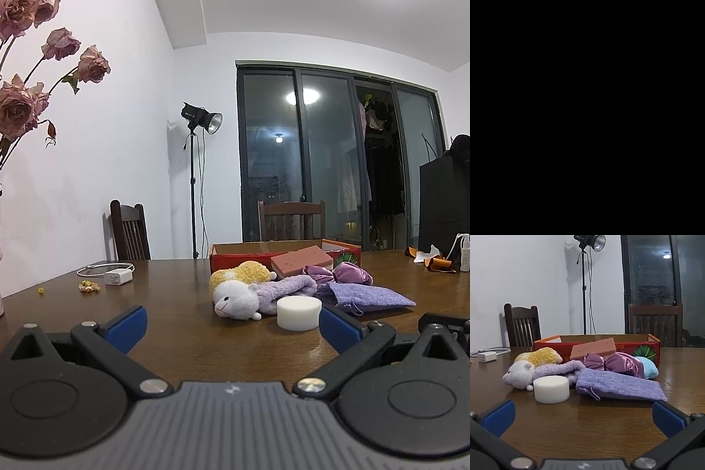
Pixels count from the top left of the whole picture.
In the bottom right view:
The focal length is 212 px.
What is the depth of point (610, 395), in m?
0.317
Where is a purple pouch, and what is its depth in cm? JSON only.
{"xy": [621, 388], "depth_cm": 31.2}
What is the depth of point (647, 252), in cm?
212.2
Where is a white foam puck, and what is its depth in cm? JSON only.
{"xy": [551, 389], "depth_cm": 32.8}
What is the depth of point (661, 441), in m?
0.207
